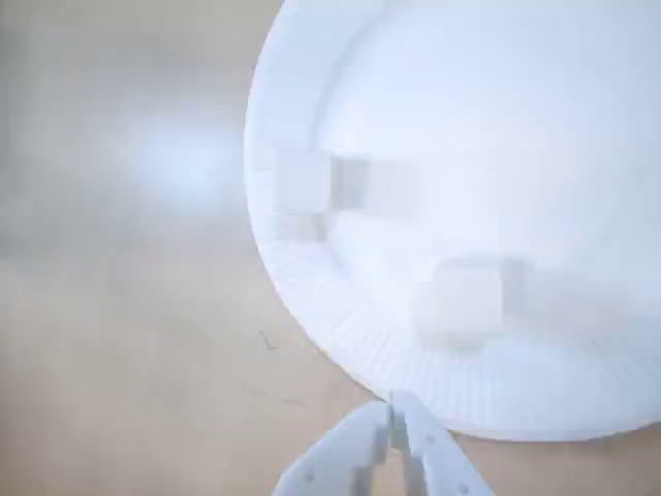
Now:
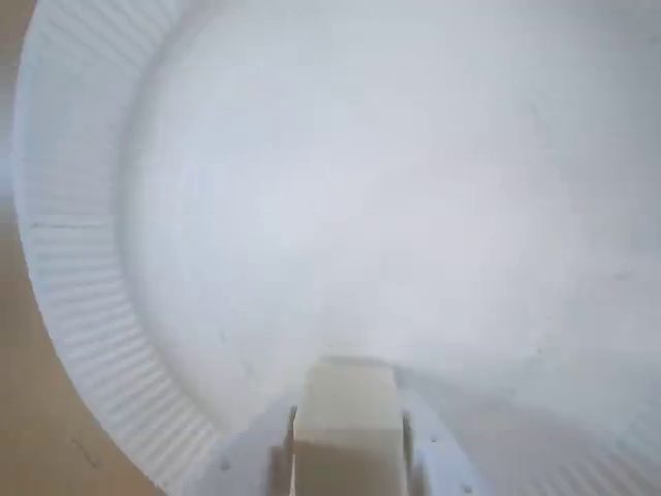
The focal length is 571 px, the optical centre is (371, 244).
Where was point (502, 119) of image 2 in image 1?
[592, 60]
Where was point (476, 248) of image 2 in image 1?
[581, 150]
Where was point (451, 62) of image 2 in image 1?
[557, 23]
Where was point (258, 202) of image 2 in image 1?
[427, 121]
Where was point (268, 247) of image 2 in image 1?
[433, 153]
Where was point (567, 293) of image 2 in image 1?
[645, 181]
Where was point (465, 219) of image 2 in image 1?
[573, 129]
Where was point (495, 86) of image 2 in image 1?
[585, 38]
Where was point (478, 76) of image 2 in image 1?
[574, 32]
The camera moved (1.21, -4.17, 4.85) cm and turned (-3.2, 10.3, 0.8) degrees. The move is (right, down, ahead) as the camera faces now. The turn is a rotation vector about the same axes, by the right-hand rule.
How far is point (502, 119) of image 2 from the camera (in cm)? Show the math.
Match in image 1: (592, 60)
Lens distortion: too large to triangulate
Depth by eye ~ 11.8 cm
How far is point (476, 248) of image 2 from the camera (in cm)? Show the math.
Match in image 1: (581, 150)
Lens distortion: too large to triangulate
Depth by eye ~ 12.8 cm
